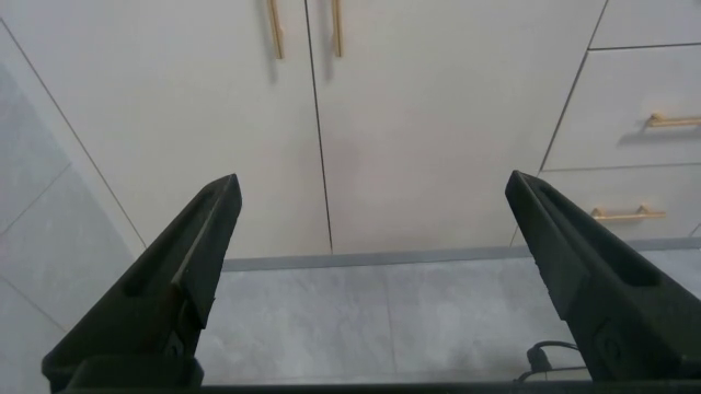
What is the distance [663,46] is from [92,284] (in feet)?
3.37

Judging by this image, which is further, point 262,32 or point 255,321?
point 255,321

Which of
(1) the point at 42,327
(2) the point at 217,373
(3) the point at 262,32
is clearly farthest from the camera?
(2) the point at 217,373

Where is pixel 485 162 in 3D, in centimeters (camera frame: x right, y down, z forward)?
(24.4, -7.2, 66.2)

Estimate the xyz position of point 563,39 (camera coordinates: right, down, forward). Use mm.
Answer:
(305, -236, 516)

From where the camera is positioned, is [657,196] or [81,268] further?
[657,196]

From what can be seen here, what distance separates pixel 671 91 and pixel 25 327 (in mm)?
1085

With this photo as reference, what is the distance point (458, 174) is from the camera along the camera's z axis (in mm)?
676

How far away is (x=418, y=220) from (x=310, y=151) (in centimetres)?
28.2

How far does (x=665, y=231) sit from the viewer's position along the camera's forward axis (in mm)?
834

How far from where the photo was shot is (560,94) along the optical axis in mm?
576

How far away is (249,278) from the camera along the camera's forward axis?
34.54 inches

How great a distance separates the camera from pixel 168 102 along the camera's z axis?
0.54m

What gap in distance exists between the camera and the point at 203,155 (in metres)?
0.61

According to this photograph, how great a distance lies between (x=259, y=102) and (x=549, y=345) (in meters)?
0.75

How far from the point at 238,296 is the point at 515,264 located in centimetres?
68.6

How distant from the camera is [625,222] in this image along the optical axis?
2.626ft

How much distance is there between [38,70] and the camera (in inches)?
19.62

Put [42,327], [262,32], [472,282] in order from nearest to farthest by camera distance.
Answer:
[262,32] < [42,327] < [472,282]

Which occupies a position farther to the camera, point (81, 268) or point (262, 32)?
point (81, 268)

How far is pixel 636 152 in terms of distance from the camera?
667 millimetres

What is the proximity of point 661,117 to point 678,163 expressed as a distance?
0.482 ft

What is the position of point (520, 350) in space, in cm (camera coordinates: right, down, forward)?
(35.3, 31.8, 75.0)
